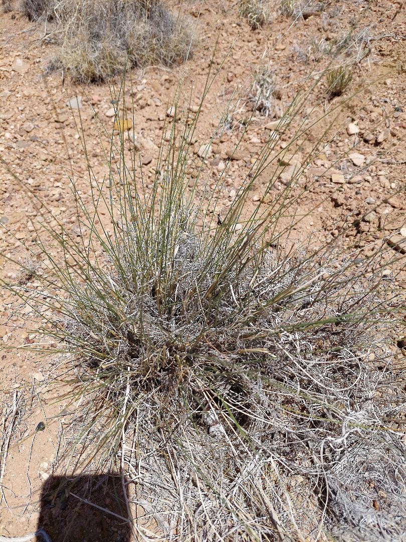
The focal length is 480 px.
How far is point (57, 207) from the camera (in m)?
0.905
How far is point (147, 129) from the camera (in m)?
1.028
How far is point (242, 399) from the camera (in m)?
0.657
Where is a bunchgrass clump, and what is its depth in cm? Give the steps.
Location: (263, 91)
Endpoints: (262, 114), (264, 66)
Span in pixels = √((264 - 262)² + (114 - 66)²) = 48 px
Physical span ≈ 10.0 cm
Depth = focal length × physical span / span in pixels = 480 × 10.0 / 48 = 100.0 cm
